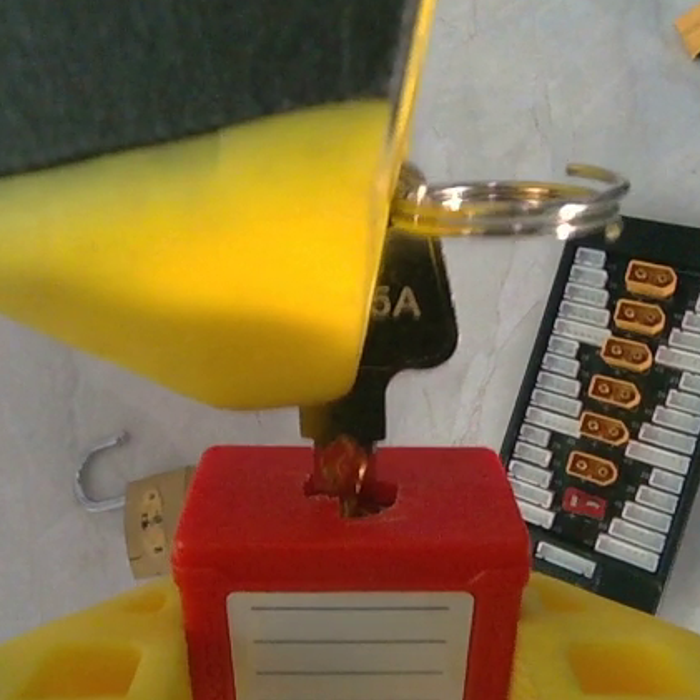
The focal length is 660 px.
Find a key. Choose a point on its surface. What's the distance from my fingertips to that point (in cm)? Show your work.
Where the fingertips would meet: at (351, 610), depth ≈ 9.3 cm
Key: at (413, 335), depth ≈ 6.6 cm
Ahead = object depth - fingertip depth = 6.6 - 9.3 = -2.7 cm
Right of the fingertips ≈ 0.6 cm
Down from the fingertips ≈ -3.8 cm
Distance = √(ahead² + right² + down²) = √((-2.7)² + 0.6² + (-3.8)²) = 4.7 cm
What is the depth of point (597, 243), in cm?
24.2
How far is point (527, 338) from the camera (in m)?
0.27
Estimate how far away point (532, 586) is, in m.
0.09
